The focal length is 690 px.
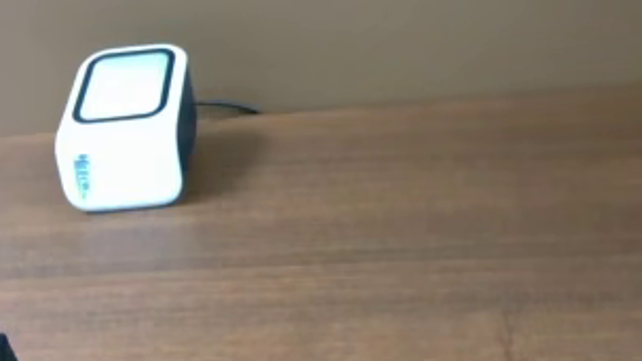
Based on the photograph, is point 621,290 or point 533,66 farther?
point 533,66

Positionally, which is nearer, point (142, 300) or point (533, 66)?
point (142, 300)

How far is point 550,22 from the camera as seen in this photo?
58.6 cm

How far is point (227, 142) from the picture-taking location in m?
0.60

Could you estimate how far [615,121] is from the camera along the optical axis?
1.821 ft

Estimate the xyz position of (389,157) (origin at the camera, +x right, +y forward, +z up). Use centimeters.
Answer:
(5.5, 54.4, 1.9)

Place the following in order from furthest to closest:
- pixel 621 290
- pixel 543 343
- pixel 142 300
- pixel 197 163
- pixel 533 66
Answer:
pixel 533 66
pixel 197 163
pixel 142 300
pixel 621 290
pixel 543 343

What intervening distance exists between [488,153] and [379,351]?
22.6 cm

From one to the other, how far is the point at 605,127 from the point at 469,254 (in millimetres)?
206

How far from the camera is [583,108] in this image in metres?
0.58

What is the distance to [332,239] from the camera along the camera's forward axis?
454 millimetres

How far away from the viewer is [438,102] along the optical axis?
0.62 m

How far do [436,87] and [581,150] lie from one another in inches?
6.08

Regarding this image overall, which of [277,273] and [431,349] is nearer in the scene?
[431,349]

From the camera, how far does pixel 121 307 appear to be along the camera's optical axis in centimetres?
42.0

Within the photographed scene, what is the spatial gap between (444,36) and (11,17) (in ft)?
1.26

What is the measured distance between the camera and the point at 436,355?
13.97 inches

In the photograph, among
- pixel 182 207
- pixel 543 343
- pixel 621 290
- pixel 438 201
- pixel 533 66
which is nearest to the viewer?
pixel 543 343

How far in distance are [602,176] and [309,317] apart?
240 mm

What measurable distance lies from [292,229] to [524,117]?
9.33 inches

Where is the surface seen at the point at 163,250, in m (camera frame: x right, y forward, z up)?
(-0.104, 0.467, -0.046)

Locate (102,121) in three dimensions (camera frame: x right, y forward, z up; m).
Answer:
(-0.159, 0.506, 0.044)

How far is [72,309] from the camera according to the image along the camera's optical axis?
42.4cm
